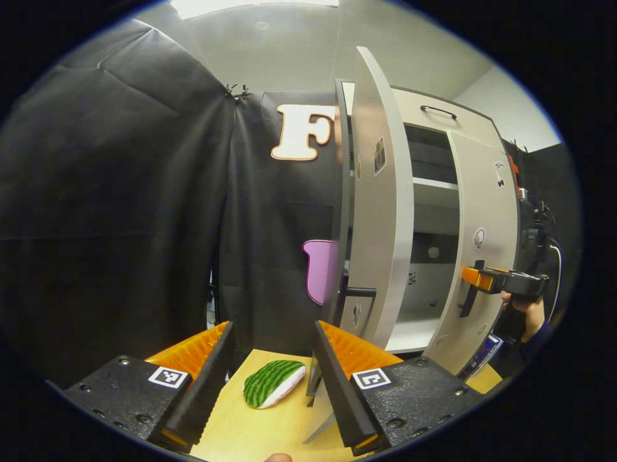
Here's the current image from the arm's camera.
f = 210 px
How far into the scene is the spot at (192, 224), counting from the camera in cm? Number only.
=> 54.8
How far into the scene is the spot at (144, 111), counting from the camera in cm? Number only.
=> 27.3
How far into the scene is the spot at (234, 269), counting from the camera in cm? Number only.
=> 75.4
How far into the scene is the spot at (220, 149), counting from the camera in cm? Number only.
=> 63.9
